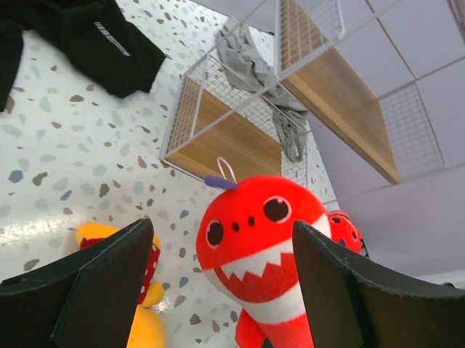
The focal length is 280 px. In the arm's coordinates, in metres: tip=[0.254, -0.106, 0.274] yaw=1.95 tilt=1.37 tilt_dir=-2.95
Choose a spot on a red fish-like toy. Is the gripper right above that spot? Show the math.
Red fish-like toy: at (244, 237)
Going straight down, the gripper lands at: (73, 273)
Error right in the picture ≈ 0.062 m
Error up in the picture ≈ 0.012 m
Picture right, in the arm's axes = (cos(yaw), sin(yaw)) = (cos(1.95), sin(1.95)) = (-0.370, 0.929)
Picture up, in the arm's axes = (-sin(yaw), cos(yaw)) = (-0.929, -0.370)
Move = error right × picture right + error up × picture up = 0.062 × (-0.370, 0.929) + 0.012 × (-0.929, -0.370) = (-0.034, 0.053) m
Target = tip + move = (0.254, -0.106) + (-0.034, 0.053) = (0.220, -0.053) m
Length of the move = √((-0.034)² + 0.053²) = 0.063 m
Lined up (within 0.02 m)? 0.063 ≥ 0.02, so no
